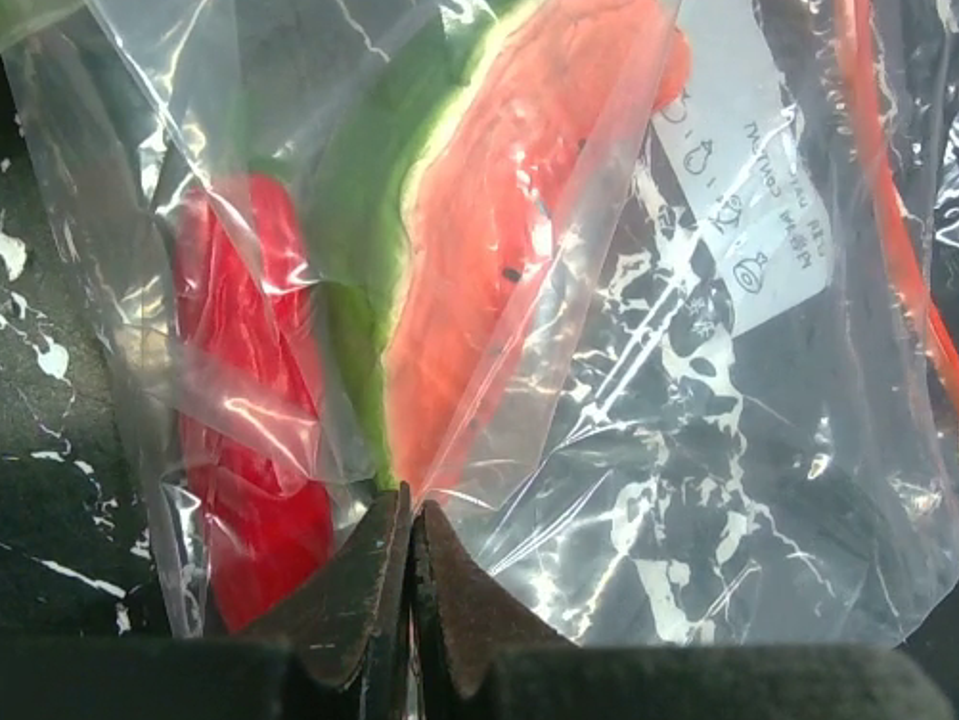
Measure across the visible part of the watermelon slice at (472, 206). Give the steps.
Real size: about 5.8 cm
Edge pixels: (344, 123), (551, 258)
Size in the image = sqrt((551 - 344)^2 + (258 - 123)^2) = 247 px
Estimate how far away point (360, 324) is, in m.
0.153
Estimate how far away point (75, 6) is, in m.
0.138
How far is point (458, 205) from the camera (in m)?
0.163
